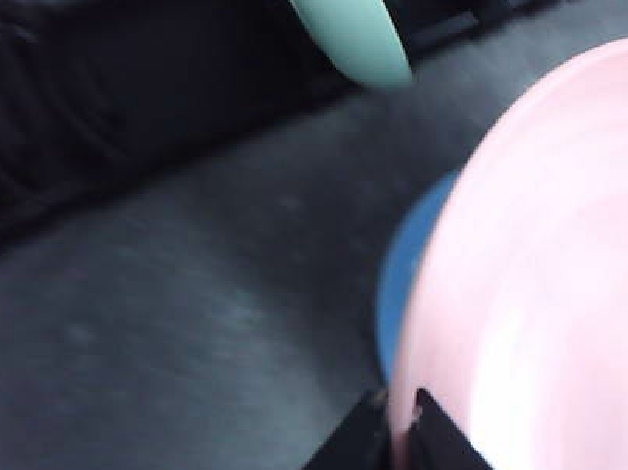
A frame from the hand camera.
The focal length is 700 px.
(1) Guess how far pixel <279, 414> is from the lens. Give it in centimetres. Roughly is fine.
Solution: Maybe 36 cm.
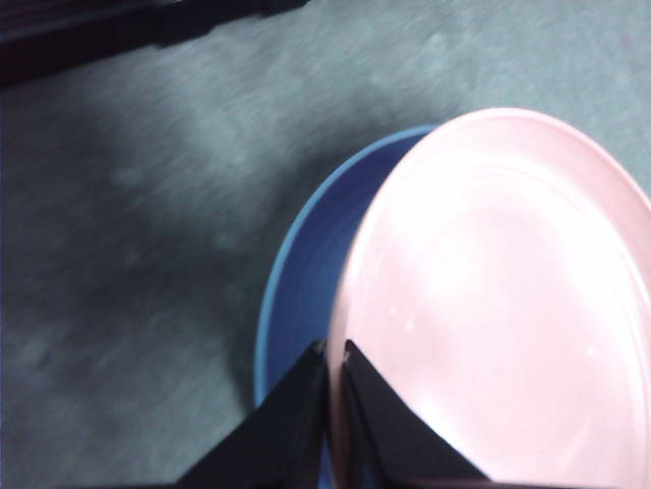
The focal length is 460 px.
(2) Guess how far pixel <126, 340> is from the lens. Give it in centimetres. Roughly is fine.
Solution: Maybe 17 cm.
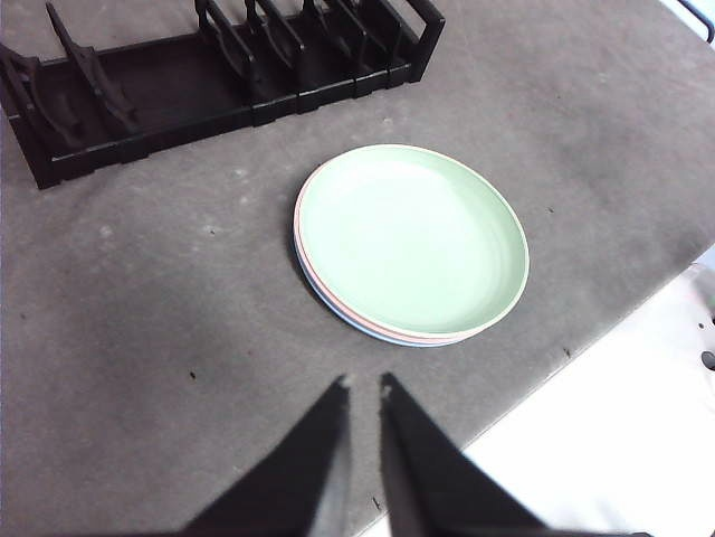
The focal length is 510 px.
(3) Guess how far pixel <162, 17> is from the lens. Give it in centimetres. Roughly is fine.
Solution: Maybe 53 cm.
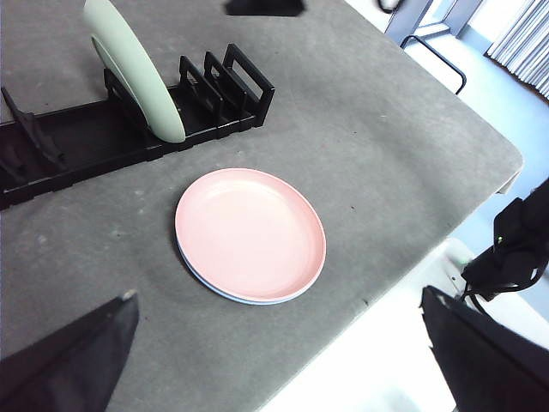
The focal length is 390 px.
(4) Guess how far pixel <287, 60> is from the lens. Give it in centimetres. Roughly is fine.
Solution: Maybe 82 cm.
